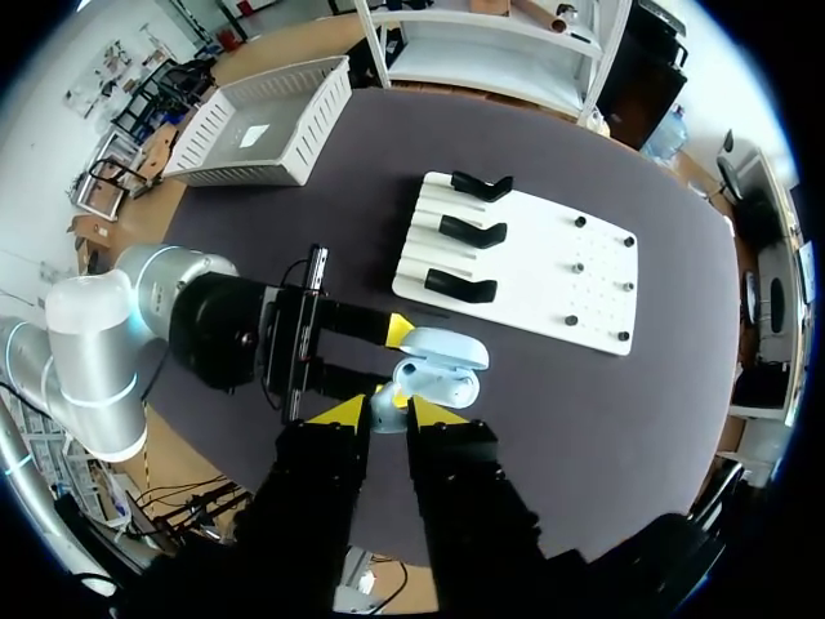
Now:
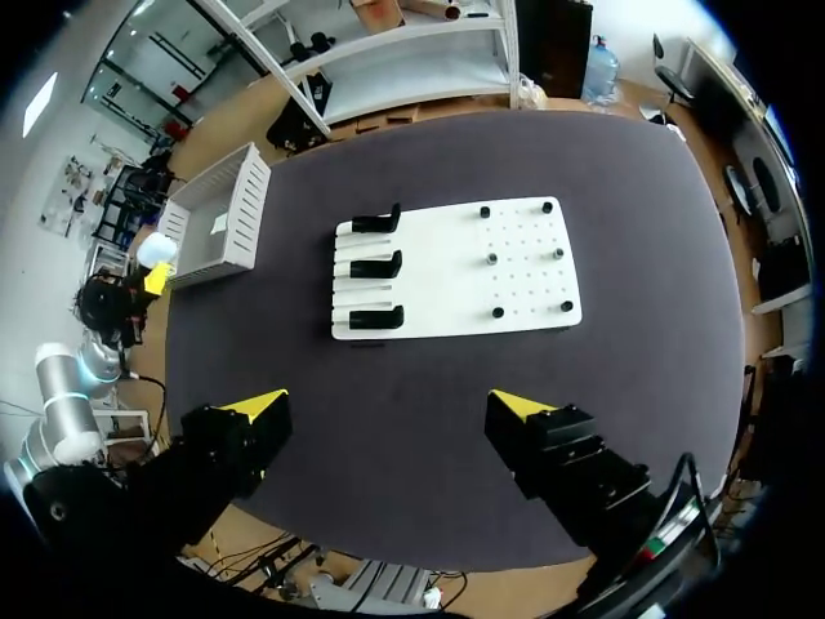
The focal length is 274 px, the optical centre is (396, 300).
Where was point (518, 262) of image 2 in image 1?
[596, 280]
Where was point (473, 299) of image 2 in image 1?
[554, 300]
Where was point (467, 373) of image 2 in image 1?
[524, 371]
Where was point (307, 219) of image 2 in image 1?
[387, 154]
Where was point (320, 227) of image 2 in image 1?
[400, 168]
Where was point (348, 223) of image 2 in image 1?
[444, 175]
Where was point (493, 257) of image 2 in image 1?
[580, 267]
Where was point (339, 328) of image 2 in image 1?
[403, 282]
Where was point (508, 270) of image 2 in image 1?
[587, 284]
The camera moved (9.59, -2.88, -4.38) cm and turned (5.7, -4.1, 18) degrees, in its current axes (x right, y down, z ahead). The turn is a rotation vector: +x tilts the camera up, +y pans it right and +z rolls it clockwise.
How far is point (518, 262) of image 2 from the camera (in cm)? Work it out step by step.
In image 1: (596, 280)
Lens distortion: too large to triangulate
Depth: about 28.4 cm
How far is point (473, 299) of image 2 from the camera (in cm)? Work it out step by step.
In image 1: (554, 300)
Lens distortion: too large to triangulate
Depth: about 29.2 cm
